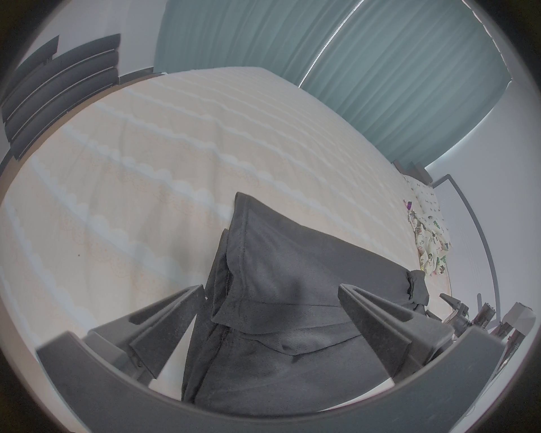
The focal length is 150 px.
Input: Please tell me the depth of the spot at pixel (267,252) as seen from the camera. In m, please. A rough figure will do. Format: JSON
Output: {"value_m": 0.14}
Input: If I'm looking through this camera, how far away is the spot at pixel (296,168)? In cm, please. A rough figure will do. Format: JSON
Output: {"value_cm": 25}
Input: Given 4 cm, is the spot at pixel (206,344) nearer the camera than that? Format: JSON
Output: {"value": false}
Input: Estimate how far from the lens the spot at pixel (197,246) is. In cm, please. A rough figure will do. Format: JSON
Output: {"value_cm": 12}
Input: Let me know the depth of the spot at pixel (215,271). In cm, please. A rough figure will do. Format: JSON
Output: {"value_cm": 12}
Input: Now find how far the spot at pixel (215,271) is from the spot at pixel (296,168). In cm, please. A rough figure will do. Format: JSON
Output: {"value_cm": 21}
